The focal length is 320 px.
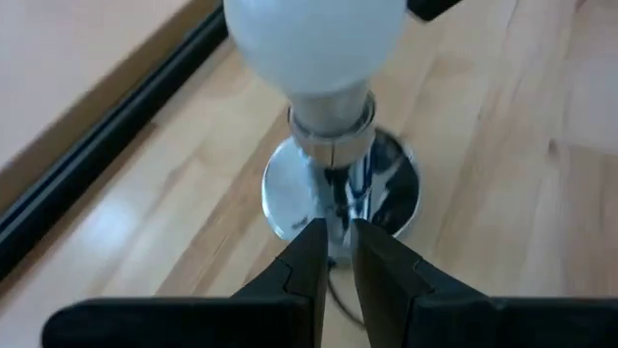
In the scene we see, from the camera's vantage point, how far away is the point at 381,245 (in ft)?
0.267

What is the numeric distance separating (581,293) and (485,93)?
0.472 feet

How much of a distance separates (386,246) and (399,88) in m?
0.197

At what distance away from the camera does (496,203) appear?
19.1 centimetres

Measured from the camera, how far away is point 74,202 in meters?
0.235

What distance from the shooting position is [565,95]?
0.225m

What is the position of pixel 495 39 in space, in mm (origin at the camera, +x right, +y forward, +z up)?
(157, 265, 113)

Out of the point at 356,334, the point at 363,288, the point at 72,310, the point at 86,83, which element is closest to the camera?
the point at 72,310

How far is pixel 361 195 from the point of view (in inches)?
7.19

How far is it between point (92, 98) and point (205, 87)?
0.110 m

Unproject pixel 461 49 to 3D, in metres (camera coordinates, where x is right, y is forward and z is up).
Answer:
(0.128, 0.264, 0.104)

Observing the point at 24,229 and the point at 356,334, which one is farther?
the point at 24,229

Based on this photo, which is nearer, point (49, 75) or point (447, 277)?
point (447, 277)

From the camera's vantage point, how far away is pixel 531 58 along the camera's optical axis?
9.78 inches

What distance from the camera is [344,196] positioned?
0.176 m

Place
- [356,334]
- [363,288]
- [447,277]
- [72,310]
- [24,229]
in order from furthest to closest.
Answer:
[24,229] → [356,334] → [363,288] → [447,277] → [72,310]

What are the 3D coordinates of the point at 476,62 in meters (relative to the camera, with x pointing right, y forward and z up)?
(0.135, 0.254, 0.090)

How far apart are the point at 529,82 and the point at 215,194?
245 millimetres

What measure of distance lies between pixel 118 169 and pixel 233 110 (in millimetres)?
100

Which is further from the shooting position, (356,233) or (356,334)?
(356,334)

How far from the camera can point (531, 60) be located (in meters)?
0.248

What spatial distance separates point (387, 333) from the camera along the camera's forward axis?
0.229 feet

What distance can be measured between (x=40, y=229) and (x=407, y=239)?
0.817 feet
